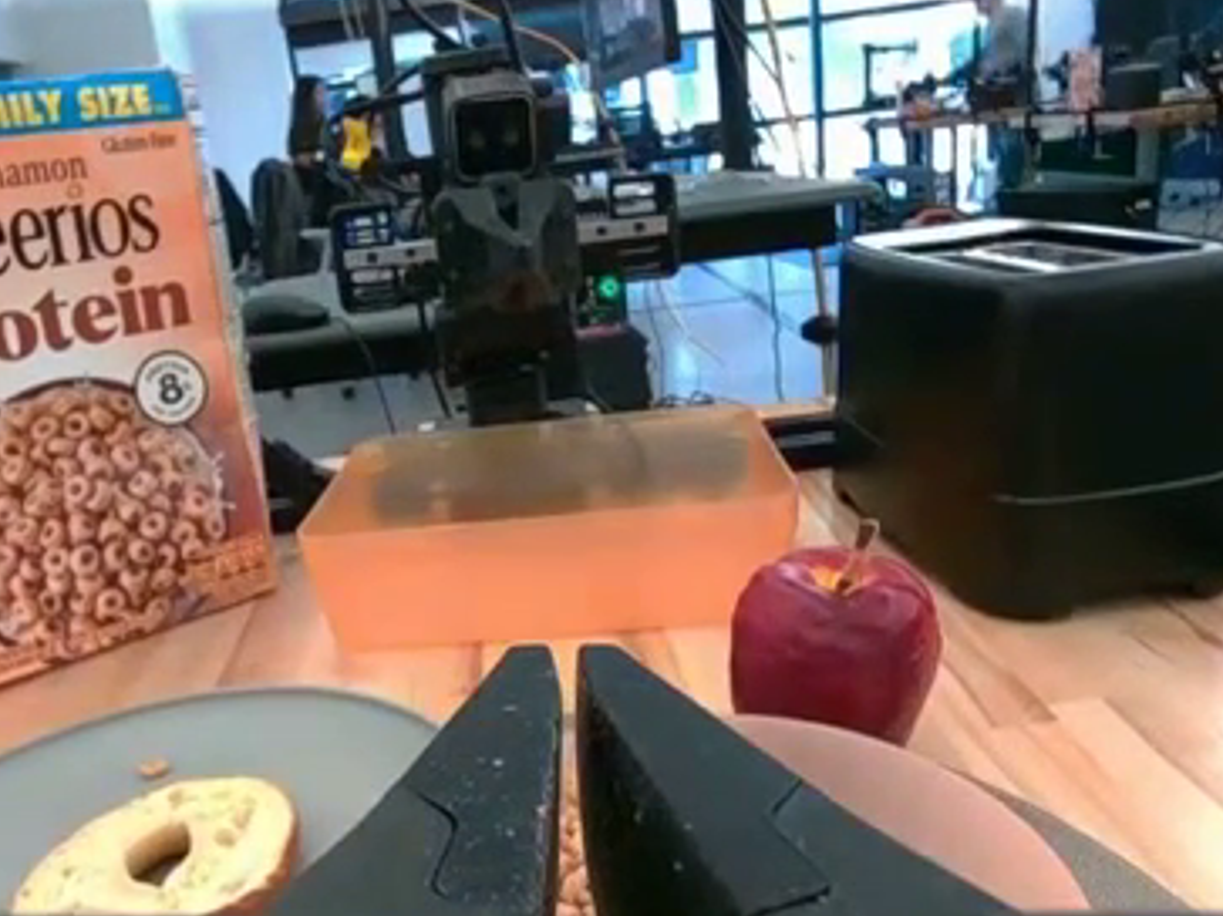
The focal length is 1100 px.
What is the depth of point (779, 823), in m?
0.07
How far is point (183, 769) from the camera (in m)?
0.47
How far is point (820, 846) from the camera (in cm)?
6.6
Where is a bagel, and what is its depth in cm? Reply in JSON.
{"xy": [203, 830], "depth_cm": 38.9}
